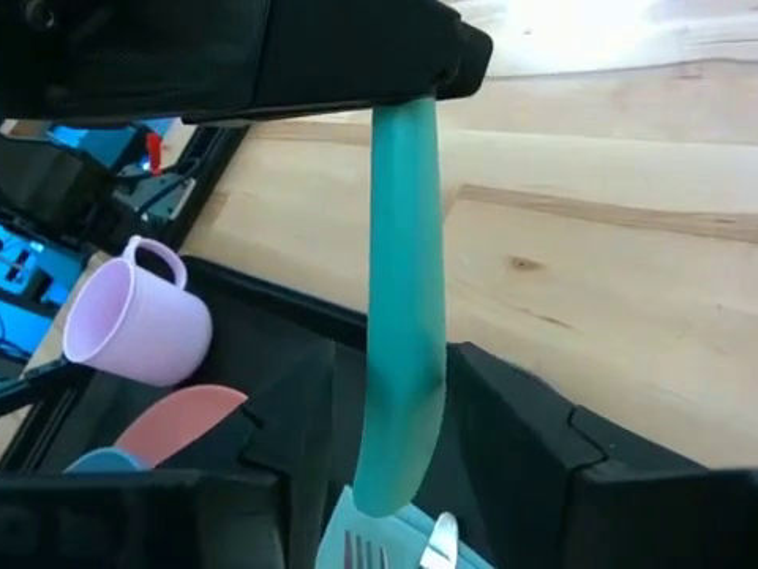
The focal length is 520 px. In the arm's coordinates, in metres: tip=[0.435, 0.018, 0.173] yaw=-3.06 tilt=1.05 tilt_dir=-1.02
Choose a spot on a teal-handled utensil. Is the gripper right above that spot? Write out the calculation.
Teal-handled utensil: at (405, 403)
Where the gripper would land: (404, 370)
Offset right in the image: about -0.002 m
Offset up in the image: about -0.007 m
Image right, in the arm's axes = (cos(yaw), sin(yaw)) = (cos(-3.06), sin(-3.06)) = (-0.997, -0.082)
Image up, in the arm's axes = (-sin(yaw), cos(yaw)) = (0.082, -0.997)
Move = offset right * image right + offset up * image up = -0.002 * (-0.997, -0.082) + (-0.007) * (0.082, -0.997) = (0.001, 0.007) m
Goal = tip + move = (0.435, 0.018) + (0.001, 0.007) = (0.436, 0.025) m
Distance to move = sqrt(0.001^2 + 0.007^2) = 0.007 m
Lined up (within 0.02 m)? 0.007 < 0.02, so yes
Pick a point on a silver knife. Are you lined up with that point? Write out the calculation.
Silver knife: at (442, 538)
Where the gripper would land: (404, 370)
Offset right in the image: about -0.088 m, ignoring height (the point only appears right of the landing spot because of the viewpoint)
Offset up in the image: about -0.020 m
Image right, in the arm's axes = (cos(yaw), sin(yaw)) = (cos(-3.06), sin(-3.06)) = (-0.997, -0.082)
Image up, in the arm's axes = (-sin(yaw), cos(yaw)) = (0.082, -0.997)
Move = offset right * image right + offset up * image up = -0.088 * (-0.997, -0.082) + (-0.020) * (0.082, -0.997) = (0.086, 0.027) m
Goal = tip + move = (0.435, 0.018) + (0.086, 0.027) = (0.521, 0.045) m
Distance to move = sqrt(0.086^2 + 0.027^2) = 0.090 m
Lined up (within 0.02 m)? 0.090 >= 0.02, so no
